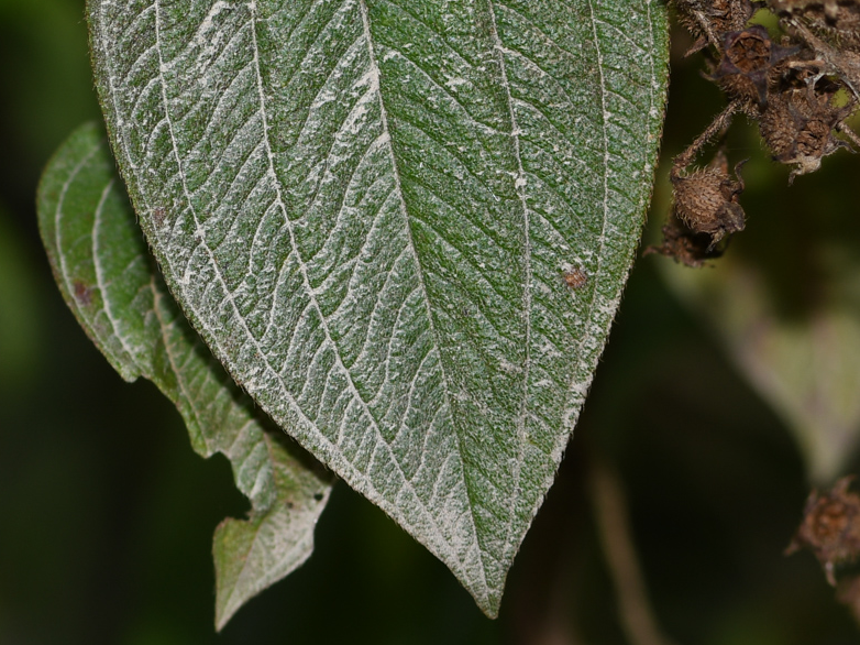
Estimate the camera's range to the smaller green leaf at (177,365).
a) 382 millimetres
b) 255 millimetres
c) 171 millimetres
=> c) 171 millimetres
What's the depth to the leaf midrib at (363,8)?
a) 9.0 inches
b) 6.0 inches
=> b) 6.0 inches
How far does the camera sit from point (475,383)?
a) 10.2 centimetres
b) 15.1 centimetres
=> b) 15.1 centimetres
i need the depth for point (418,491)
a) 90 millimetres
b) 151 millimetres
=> b) 151 millimetres
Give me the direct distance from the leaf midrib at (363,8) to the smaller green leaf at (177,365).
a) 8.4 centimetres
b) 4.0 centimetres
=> b) 4.0 centimetres
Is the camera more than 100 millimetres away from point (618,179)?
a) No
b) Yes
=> b) Yes
